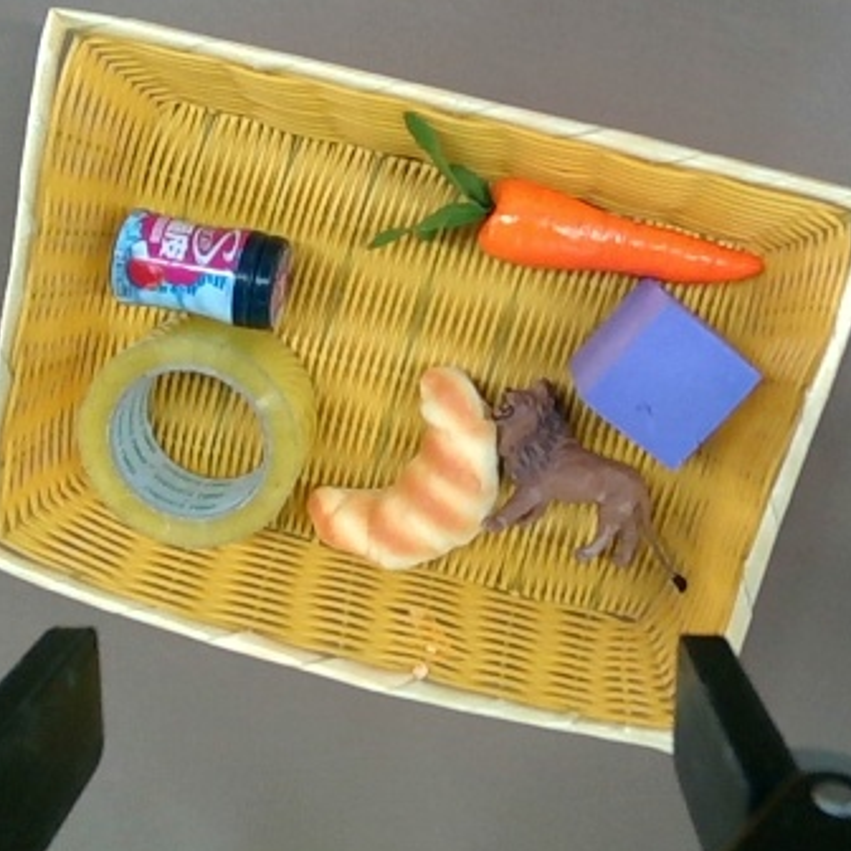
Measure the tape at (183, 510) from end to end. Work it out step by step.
True size ≈ 11.6 cm
Endpoints: (79, 411), (308, 456)
Size in pixels = √((308 − 79)² + (456 − 411)²) = 233 px
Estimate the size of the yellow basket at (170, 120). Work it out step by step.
True size ≈ 38.2 cm
Endpoints: (5, 294), (793, 481)
Size in pixels = √((793 − 5)² + (481 − 294)²) = 810 px
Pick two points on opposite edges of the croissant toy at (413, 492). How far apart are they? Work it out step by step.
True size ≈ 10.2 cm
Endpoints: (356, 554), (487, 414)
Size in pixels = √((487 − 356)² + (554 − 414)²) = 192 px
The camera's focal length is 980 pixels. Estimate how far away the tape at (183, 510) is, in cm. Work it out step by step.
Distance from the camera = focal length × true size / size in pixels = 980 × 11.6 / 233 = 48.8 cm
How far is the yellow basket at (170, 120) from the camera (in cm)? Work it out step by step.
Distance from the camera = focal length × true size / size in pixels = 980 × 38.2 / 810 = 46.2 cm
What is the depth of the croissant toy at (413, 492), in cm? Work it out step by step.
Distance from the camera = focal length × true size / size in pixels = 980 × 10.2 / 192 = 52.1 cm
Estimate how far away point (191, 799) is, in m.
0.580
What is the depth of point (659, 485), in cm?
51.5
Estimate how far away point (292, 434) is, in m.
0.482
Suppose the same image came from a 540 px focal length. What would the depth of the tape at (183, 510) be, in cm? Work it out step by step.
Distance from the camera = focal length × true size / size in pixels = 540 × 11.6 / 233 = 26.9 cm
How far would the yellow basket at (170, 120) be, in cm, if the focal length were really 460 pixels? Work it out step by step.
Distance from the camera = focal length × true size / size in pixels = 460 × 38.2 / 810 = 21.7 cm
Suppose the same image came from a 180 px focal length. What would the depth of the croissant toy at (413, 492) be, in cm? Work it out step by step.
Distance from the camera = focal length × true size / size in pixels = 180 × 10.2 / 192 = 9.6 cm
